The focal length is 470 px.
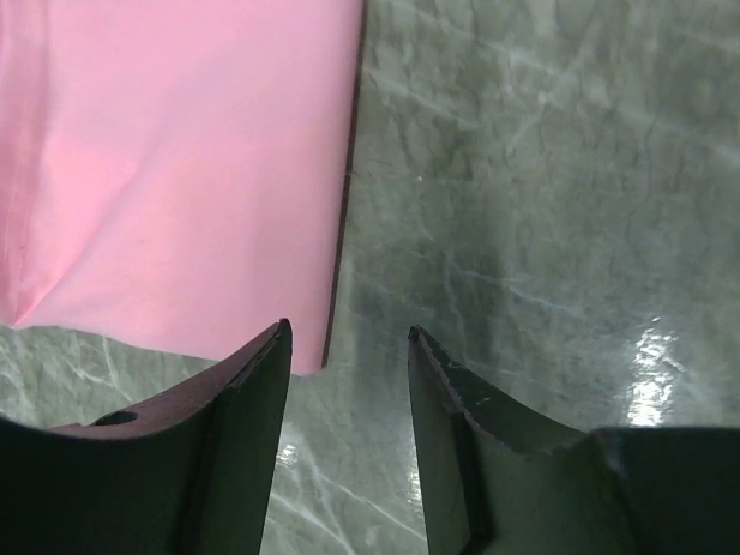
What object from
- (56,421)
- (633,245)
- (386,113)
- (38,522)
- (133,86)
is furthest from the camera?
(56,421)

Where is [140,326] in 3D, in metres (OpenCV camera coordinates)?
(-0.103, 0.022, 0.210)

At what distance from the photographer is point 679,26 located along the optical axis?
0.508ft

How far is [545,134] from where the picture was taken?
0.551ft

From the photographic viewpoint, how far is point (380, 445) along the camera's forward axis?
0.617ft

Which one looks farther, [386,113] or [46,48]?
[46,48]

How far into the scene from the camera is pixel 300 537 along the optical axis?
19.9 cm

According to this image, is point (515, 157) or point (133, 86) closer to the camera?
point (515, 157)

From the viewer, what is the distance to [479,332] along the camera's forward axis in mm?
176

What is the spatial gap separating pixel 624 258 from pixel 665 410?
0.053 metres

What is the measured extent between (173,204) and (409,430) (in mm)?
137

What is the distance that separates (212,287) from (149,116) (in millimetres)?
87

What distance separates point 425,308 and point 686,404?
0.307 ft

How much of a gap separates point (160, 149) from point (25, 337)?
137 mm

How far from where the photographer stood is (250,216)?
19.4cm

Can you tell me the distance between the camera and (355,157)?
190 mm

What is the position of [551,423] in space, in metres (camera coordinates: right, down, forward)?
(0.030, 0.024, 0.077)

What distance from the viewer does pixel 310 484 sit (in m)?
0.198

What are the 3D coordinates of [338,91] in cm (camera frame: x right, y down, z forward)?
(-1.3, -7.6, 19.1)

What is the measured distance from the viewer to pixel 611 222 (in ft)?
0.530

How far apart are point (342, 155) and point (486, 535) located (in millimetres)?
155

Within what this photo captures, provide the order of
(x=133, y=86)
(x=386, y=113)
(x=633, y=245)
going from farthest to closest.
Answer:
1. (x=133, y=86)
2. (x=386, y=113)
3. (x=633, y=245)
